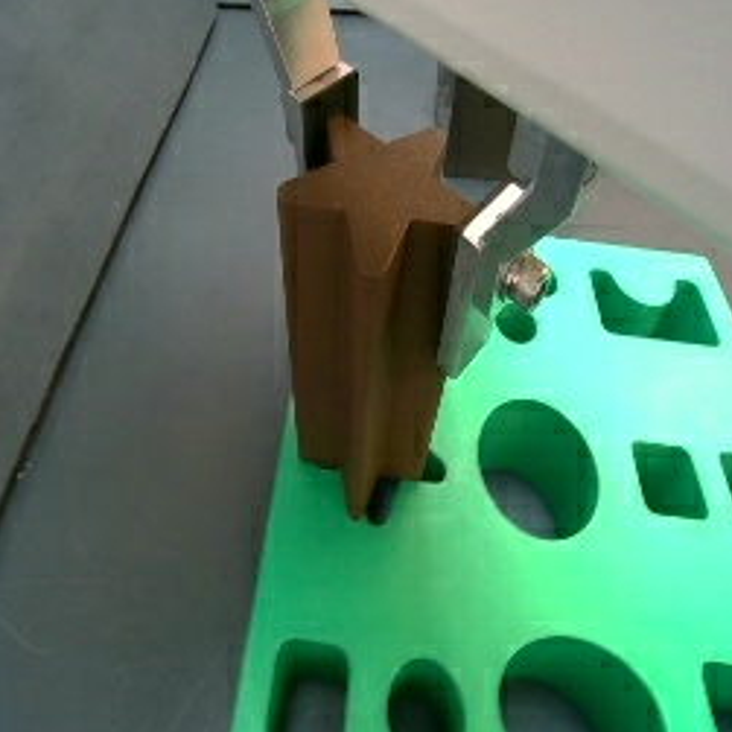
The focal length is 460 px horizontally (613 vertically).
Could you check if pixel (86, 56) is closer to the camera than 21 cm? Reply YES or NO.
NO
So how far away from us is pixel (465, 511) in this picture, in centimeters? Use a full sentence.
Relative to the camera, pixel (465, 511) sits at a depth of 18.8 cm.
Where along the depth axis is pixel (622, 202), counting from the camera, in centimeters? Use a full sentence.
Looking through the camera, pixel (622, 202) is about 37.4 cm away.
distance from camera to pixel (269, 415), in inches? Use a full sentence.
In camera coordinates, pixel (269, 415) has a depth of 10.4 in.
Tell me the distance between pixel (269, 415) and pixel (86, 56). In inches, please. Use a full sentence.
A straight line from pixel (269, 415) to pixel (86, 56) would be 10.3 in long.
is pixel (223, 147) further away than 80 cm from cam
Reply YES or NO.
NO
